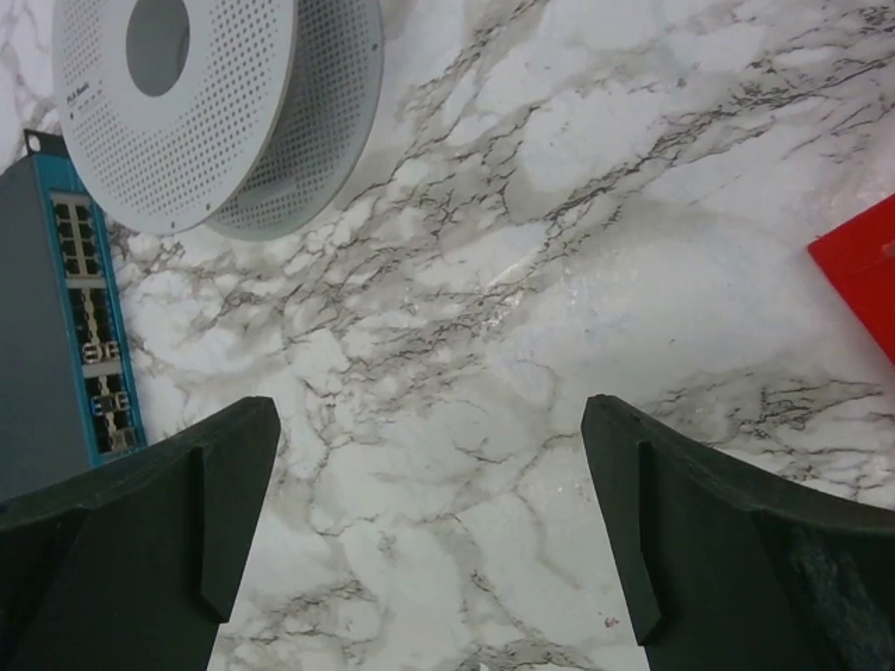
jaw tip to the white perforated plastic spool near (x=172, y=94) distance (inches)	9.3
